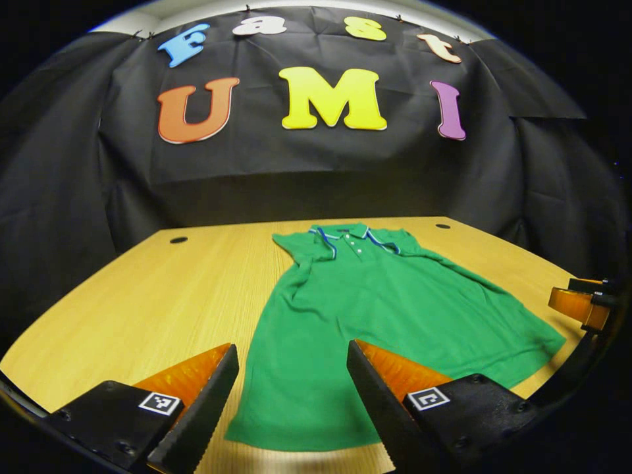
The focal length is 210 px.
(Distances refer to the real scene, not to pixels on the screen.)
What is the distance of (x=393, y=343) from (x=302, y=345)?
9.8 centimetres

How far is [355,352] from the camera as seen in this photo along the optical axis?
11.9 cm

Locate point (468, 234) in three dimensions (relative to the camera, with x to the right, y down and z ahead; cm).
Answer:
(49.1, -1.0, 53.9)

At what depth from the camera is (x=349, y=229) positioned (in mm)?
558

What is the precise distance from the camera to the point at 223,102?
0.508m

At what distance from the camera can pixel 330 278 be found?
329mm

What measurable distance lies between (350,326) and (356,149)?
23.57 inches

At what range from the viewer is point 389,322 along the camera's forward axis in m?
0.219

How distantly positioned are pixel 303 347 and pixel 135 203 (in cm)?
76.7

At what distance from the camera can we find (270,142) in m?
0.579

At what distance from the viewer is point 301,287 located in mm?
300

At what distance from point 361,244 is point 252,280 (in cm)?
25.3

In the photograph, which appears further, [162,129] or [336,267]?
[162,129]

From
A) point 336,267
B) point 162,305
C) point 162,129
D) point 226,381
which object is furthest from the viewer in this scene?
point 162,129

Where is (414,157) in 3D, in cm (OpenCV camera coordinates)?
(35.6, -31.7, 63.3)

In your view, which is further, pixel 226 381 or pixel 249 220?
pixel 249 220

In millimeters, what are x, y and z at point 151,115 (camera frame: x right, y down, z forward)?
(-563, -503, 441)

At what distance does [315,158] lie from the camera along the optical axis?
2.009 ft

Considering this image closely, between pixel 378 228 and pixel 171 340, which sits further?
pixel 378 228

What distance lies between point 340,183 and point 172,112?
664mm

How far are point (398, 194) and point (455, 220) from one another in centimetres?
27.2

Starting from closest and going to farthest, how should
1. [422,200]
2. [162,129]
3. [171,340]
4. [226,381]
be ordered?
[226,381], [171,340], [162,129], [422,200]

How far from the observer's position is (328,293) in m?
0.287
